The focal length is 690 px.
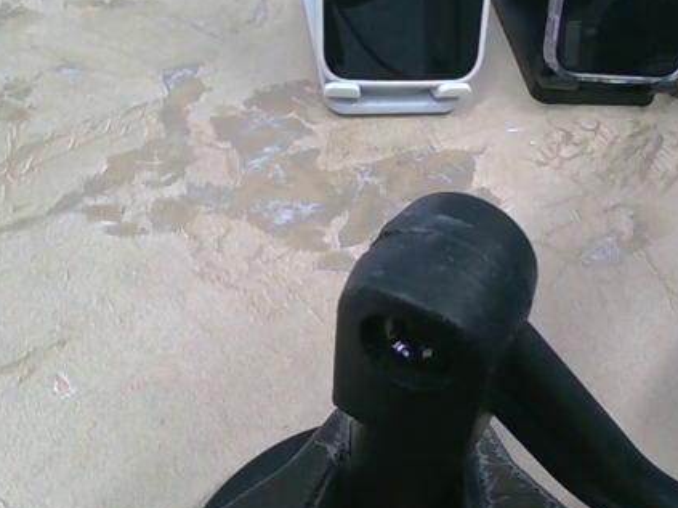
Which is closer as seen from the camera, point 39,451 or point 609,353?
point 39,451

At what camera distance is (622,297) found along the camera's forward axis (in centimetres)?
26.3

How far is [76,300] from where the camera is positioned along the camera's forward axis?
0.836 feet

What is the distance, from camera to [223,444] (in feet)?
0.718

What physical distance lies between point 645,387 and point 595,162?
4.90 inches

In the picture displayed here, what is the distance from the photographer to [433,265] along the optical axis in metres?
0.072

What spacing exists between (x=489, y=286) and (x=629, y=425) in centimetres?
18.3

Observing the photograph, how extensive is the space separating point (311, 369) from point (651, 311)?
0.136 metres

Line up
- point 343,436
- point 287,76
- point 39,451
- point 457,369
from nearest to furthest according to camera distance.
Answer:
point 457,369
point 343,436
point 39,451
point 287,76

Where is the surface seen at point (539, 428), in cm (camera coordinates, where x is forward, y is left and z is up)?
(8.6, -2.6, -2.3)

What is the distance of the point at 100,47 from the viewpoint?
35.6cm

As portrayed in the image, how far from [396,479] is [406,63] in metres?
0.248

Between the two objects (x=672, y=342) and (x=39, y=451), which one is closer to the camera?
(x=39, y=451)

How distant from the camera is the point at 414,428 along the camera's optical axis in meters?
0.084

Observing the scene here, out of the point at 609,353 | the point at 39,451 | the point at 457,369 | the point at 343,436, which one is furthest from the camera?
the point at 609,353

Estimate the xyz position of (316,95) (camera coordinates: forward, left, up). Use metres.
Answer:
(0.341, 0.009, 0.075)

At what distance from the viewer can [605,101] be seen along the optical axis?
0.347 meters

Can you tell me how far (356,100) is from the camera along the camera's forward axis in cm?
32.1

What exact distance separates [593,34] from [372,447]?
0.948 ft

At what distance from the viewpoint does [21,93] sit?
329 mm

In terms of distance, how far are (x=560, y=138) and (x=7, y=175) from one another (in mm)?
239

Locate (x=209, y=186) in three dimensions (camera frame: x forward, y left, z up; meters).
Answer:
(0.295, 0.051, 0.027)

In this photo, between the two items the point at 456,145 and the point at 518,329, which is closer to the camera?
the point at 518,329
